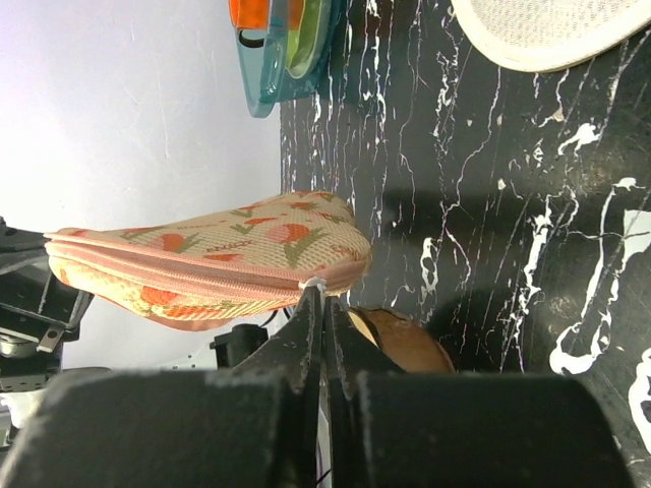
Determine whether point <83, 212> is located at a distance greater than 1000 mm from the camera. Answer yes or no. No.
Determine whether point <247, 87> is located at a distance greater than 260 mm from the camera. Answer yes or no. Yes.
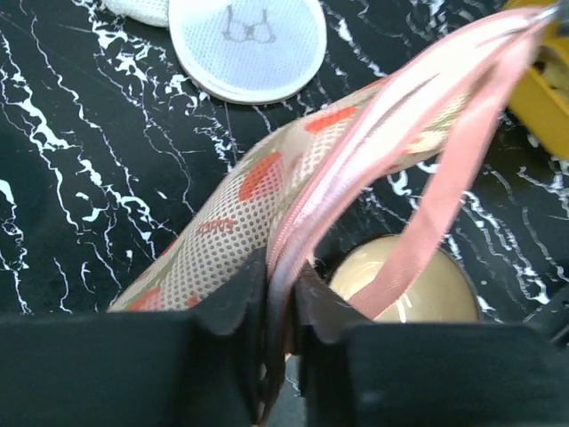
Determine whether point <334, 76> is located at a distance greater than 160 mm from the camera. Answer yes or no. Yes.
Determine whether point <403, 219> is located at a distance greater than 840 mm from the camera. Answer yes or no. No.
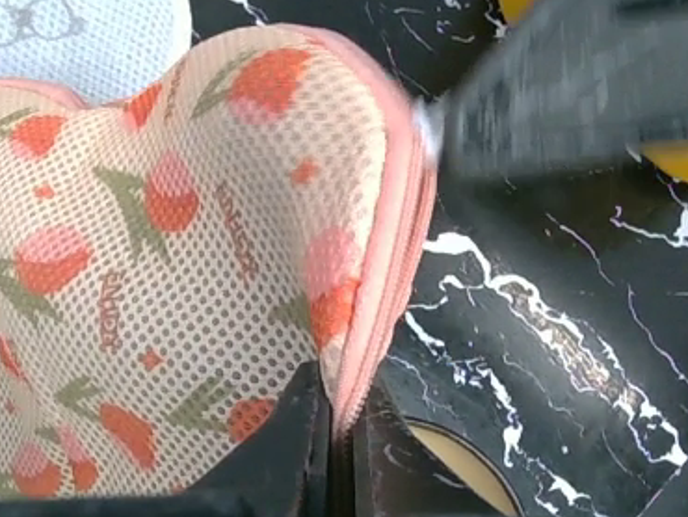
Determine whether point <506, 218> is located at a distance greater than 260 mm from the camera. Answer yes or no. Yes.
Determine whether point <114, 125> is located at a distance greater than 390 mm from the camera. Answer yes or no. No.
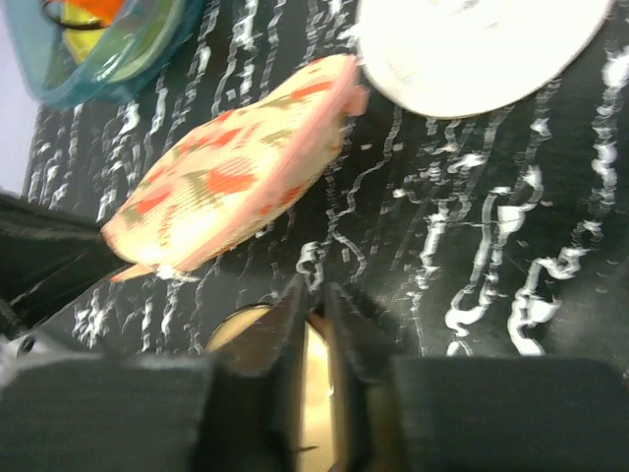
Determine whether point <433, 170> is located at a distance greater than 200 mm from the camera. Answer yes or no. Yes.
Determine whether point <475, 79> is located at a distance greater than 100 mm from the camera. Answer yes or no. Yes.
